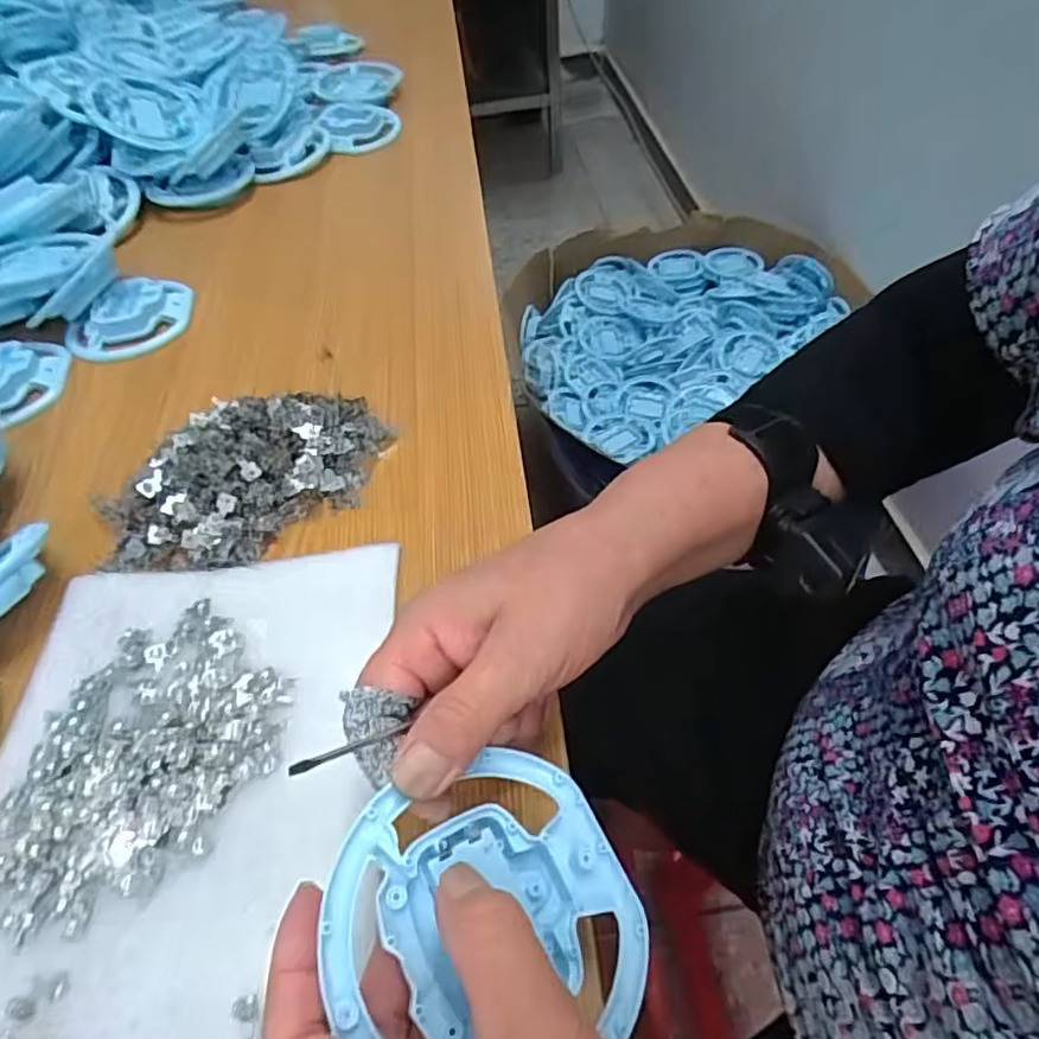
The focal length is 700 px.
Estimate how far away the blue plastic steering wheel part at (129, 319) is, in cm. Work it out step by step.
Edge pixels: (68, 325), (188, 325)
Physical span ≈ 9.6 cm
Span in the image = 188 - 68 = 120 px
Depth = focal length · physical span / span in the image = 700 · 9.6 / 120 = 56.0 cm
